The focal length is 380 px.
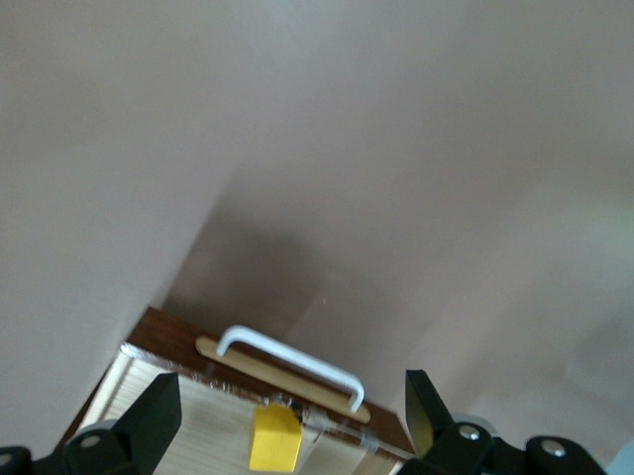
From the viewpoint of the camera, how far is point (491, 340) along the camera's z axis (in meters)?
0.594

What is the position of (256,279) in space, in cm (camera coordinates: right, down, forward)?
(-8.5, 5.4, 51.6)

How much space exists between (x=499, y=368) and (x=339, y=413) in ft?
1.130

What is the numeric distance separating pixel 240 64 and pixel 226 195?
0.152 metres

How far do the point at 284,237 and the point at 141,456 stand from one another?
1.286 ft

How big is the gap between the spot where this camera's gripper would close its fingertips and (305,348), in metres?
0.409

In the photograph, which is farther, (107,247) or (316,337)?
(316,337)

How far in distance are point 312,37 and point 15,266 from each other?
456mm

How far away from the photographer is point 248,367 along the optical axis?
0.382 metres

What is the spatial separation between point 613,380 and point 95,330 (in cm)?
82.4

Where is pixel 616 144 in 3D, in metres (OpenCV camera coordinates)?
(0.398, -0.126, 0.508)

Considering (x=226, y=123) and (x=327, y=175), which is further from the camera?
(x=327, y=175)

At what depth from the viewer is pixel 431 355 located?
23.24 inches

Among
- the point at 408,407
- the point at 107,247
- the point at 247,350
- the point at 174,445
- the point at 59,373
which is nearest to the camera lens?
the point at 408,407

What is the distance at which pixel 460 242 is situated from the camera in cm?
53.2

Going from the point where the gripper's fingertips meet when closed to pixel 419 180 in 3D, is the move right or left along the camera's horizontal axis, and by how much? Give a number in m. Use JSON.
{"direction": "right", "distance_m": 0.140}

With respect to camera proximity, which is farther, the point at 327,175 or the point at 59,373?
the point at 59,373

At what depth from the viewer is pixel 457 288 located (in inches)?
21.89

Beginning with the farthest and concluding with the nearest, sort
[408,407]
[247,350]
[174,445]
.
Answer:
1. [174,445]
2. [247,350]
3. [408,407]

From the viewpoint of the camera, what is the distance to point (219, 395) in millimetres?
423

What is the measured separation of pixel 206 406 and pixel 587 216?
56.4 cm

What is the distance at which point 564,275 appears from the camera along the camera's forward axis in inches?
22.37

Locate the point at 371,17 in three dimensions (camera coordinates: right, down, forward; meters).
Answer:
(0.059, -0.249, 0.427)

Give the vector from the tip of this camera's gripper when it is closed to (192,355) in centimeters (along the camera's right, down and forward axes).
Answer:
(-10.9, 5.0, 19.6)

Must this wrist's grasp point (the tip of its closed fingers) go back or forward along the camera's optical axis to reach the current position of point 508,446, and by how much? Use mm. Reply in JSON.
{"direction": "back", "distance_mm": 59}

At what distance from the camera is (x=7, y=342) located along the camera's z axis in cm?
50.4

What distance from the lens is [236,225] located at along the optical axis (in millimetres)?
488
